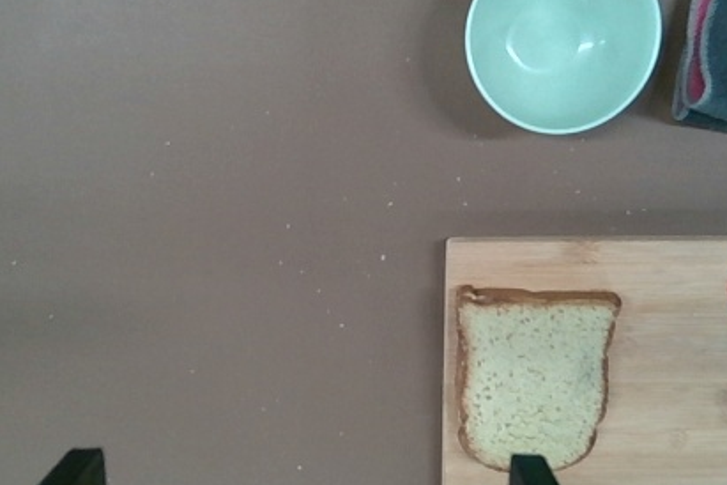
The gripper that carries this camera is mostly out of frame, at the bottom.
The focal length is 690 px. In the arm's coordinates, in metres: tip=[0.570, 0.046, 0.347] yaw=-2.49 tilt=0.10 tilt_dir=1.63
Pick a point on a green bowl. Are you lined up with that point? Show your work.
Green bowl: at (563, 15)
Where the gripper would land: (365, 208)
Offset right in the image ≈ 0.132 m
Offset up in the image ≈ 0.134 m
Image right, in the arm's axes = (cos(yaw), sin(yaw)) = (cos(-2.49), sin(-2.49)) = (-0.795, -0.606)
Image up, in the arm's axes = (-sin(yaw), cos(yaw)) = (0.606, -0.795)
Move = offset right * image right + offset up * image up = 0.132 * (-0.795, -0.606) + 0.134 * (0.606, -0.795) = (-0.024, -0.187) m
Target = tip + move = (0.570, 0.046) + (-0.024, -0.187) = (0.546, -0.141) m
Distance to move = sqrt((-0.024)^2 + (-0.187)^2) = 0.189 m
Lined up (within 0.02 m)? 0.189 >= 0.02, so no
